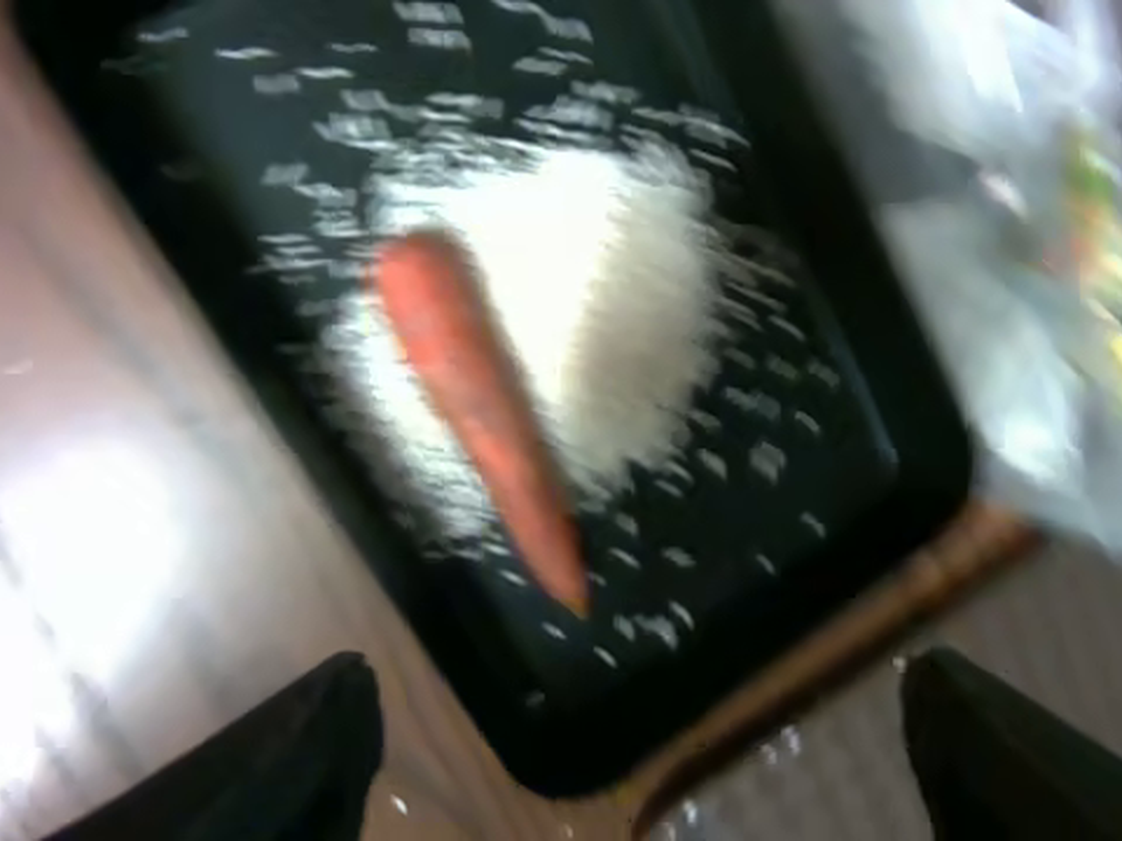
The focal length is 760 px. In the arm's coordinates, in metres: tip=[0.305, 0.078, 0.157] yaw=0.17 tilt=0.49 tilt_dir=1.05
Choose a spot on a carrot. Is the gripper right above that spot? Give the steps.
Carrot: at (478, 409)
Spot straight below the gripper: (478, 490)
Offset right in the image ≈ -0.001 m
Offset up in the image ≈ 0.025 m
Image right, in the arm's axes = (cos(yaw), sin(yaw)) = (cos(0.17), sin(0.17)) = (0.986, 0.169)
Image up, in the arm's axes = (-sin(yaw), cos(yaw)) = (-0.169, 0.986)
Move = offset right · image right + offset up · image up = -0.001 · (0.986, 0.169) + 0.025 · (-0.169, 0.986) = (-0.005, 0.024) m
Target = tip + move = (0.305, 0.078) + (-0.005, 0.024) = (0.300, 0.102) m
Length of the move = √((-0.005)² + 0.024²) = 0.025 m
Lined up (within 0.02 m)? 0.025 ≥ 0.02, so no
